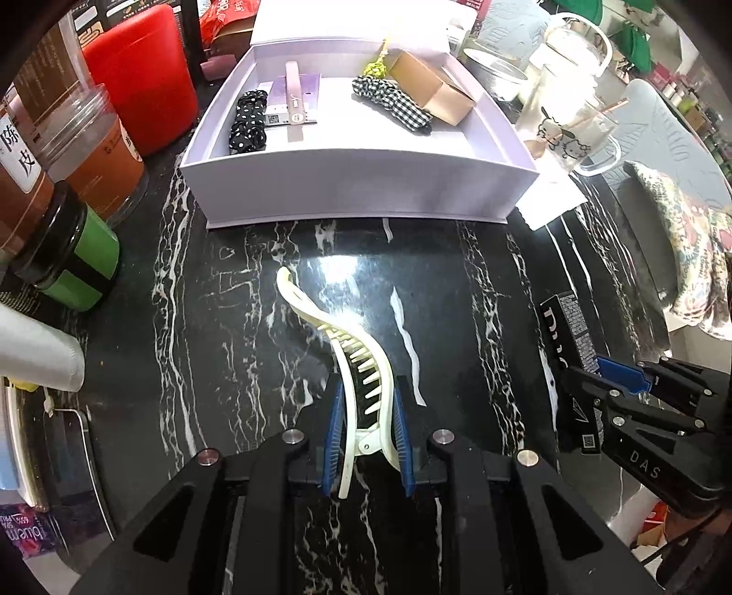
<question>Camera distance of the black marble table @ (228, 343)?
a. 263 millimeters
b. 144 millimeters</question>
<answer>b</answer>
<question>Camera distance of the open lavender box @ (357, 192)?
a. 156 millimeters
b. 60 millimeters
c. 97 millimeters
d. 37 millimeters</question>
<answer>a</answer>
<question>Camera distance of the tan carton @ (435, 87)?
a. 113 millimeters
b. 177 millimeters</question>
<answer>b</answer>
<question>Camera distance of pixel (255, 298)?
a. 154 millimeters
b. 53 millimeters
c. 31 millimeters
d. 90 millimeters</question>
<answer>a</answer>
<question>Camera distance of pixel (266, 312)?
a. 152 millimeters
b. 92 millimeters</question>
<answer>a</answer>
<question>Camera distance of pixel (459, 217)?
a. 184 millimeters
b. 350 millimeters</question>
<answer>a</answer>
